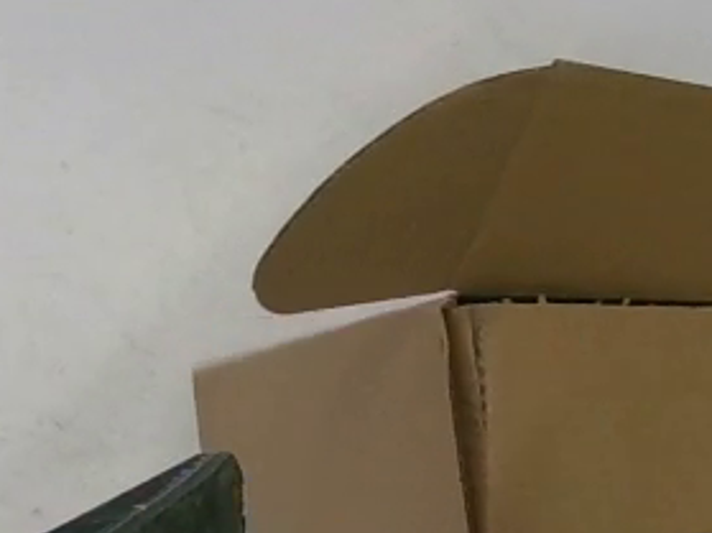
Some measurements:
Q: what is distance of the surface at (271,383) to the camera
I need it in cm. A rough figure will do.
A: 31
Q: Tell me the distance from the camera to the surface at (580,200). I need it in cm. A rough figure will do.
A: 21
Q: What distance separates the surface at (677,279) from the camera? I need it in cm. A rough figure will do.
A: 24
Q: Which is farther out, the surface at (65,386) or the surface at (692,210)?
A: surface at (65,386)
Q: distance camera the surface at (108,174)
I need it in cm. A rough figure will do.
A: 52
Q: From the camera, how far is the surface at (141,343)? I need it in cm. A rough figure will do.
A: 47
